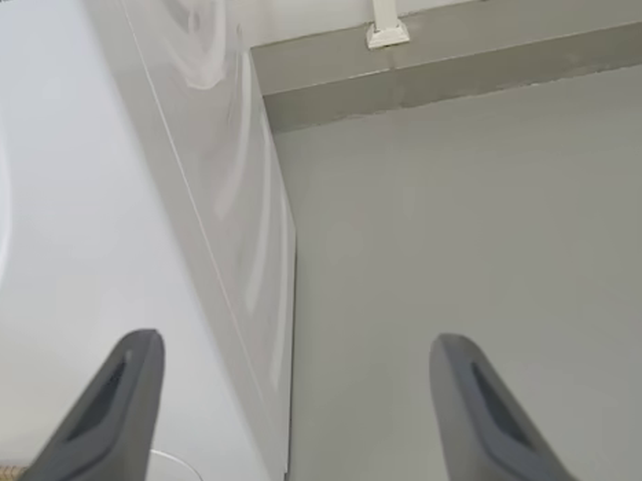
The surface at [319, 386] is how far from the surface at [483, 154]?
I get 42.3 cm.

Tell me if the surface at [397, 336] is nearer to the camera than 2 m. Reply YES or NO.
YES

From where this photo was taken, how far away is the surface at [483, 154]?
90.8 cm, roughly.

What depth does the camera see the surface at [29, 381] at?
43.8 cm.

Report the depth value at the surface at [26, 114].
The surface at [26, 114] sits about 32.5 cm away.

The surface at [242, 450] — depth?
Its depth is about 48.3 cm.

